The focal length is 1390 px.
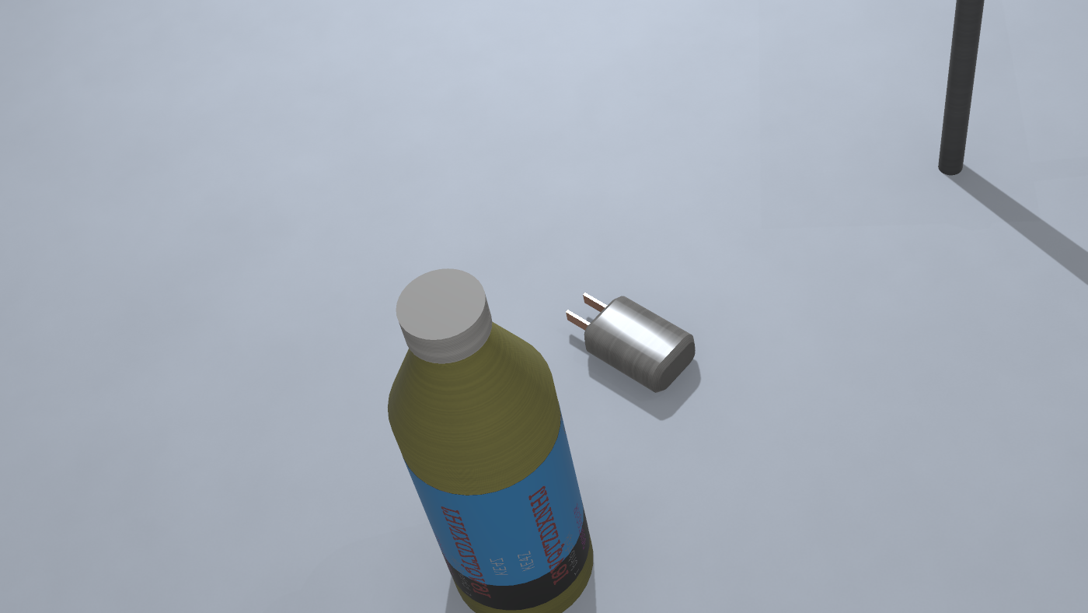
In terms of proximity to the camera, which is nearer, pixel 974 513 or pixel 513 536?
pixel 513 536

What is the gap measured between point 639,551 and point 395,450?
12.5cm

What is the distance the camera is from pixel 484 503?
1.633 ft

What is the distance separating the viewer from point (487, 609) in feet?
1.866

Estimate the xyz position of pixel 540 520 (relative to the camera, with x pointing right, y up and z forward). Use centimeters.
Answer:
(-0.1, -8.0, 51.9)

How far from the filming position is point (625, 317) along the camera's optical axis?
25.31 inches

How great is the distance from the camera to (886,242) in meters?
0.674

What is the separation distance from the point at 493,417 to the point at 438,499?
0.049 meters

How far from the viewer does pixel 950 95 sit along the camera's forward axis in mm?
656

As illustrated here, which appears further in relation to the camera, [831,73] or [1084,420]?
[831,73]

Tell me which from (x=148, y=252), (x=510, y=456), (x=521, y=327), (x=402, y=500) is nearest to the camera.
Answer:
(x=510, y=456)

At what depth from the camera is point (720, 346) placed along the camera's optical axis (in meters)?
0.649

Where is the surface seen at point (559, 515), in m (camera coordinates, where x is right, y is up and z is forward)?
(0.006, -0.079, 0.528)

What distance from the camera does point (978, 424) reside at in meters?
0.603

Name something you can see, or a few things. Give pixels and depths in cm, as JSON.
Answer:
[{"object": "charger", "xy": [636, 341], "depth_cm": 63.3}]

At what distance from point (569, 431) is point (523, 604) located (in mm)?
98

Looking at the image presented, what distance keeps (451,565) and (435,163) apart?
26.8 centimetres

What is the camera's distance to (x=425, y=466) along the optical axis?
0.487 meters
